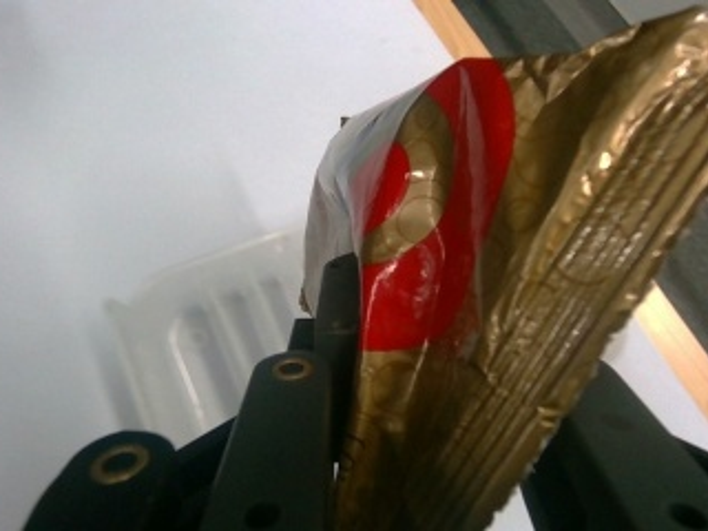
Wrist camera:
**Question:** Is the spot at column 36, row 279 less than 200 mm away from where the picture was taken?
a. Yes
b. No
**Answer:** b

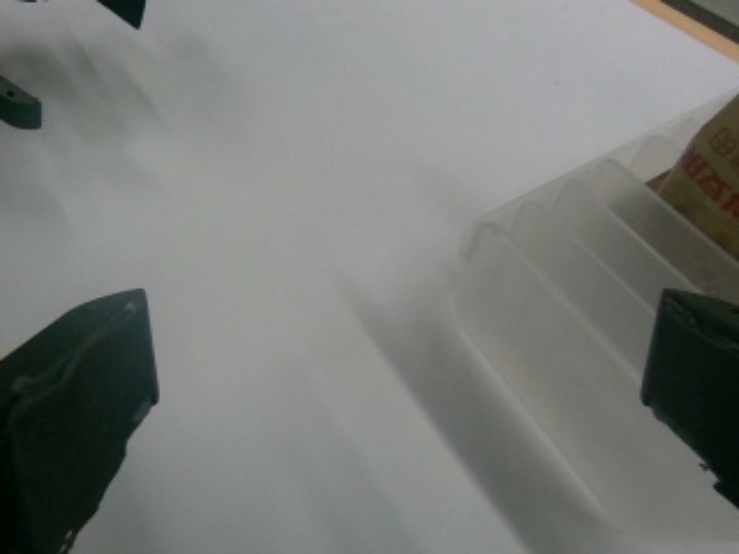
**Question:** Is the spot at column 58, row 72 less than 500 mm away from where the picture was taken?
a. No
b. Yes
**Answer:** b

